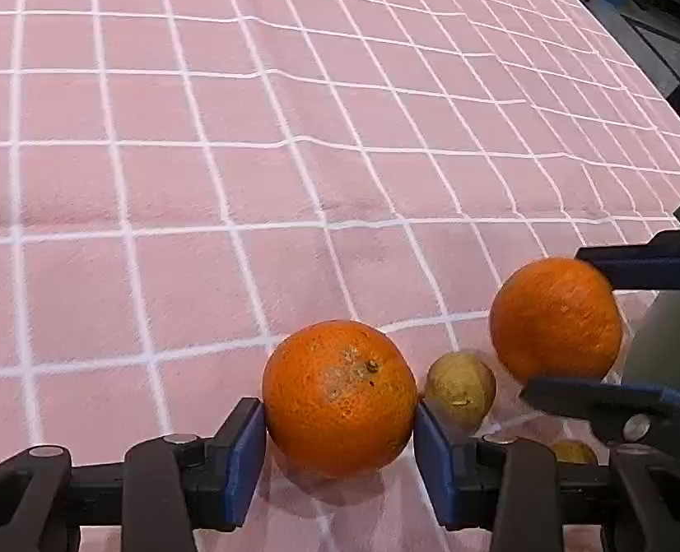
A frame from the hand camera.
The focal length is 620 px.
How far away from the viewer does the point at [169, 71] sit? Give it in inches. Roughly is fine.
11

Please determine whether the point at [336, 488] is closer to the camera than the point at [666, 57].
yep

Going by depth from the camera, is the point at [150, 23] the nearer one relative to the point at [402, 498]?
nope

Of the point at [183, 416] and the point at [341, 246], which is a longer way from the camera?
point at [341, 246]

